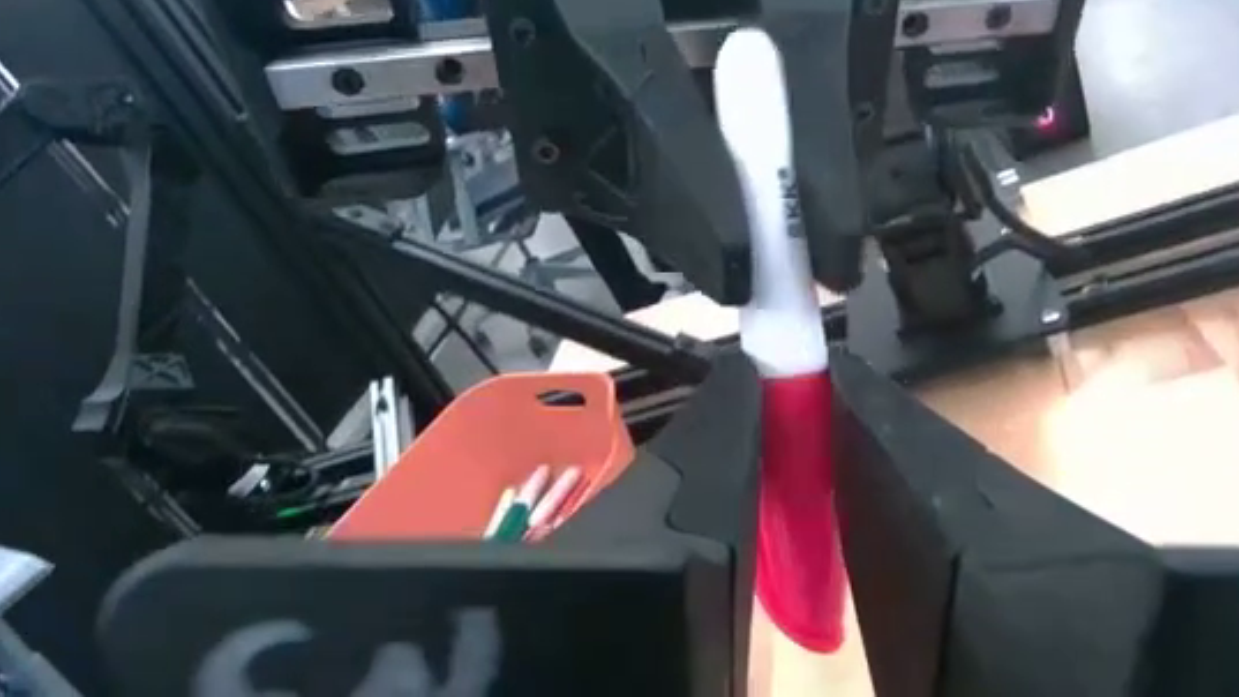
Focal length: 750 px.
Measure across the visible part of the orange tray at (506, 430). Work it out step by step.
Physical span ≈ 16.1 cm
Edges: (370, 488), (620, 422)
Apparent span = √((620 − 370)² + (488 − 422)²) = 259 px
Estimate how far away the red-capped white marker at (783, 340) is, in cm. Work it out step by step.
Physical span ≈ 1.2 cm
Edges: (740, 344), (823, 337)
Apparent span = √((823 − 740)² + (344 − 337)²) = 83 px
Depth = focal length × physical span ÷ apparent span = 750 × 1.2 ÷ 83 = 10.8 cm
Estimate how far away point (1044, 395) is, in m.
0.433
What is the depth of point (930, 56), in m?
0.191
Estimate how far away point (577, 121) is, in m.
0.159
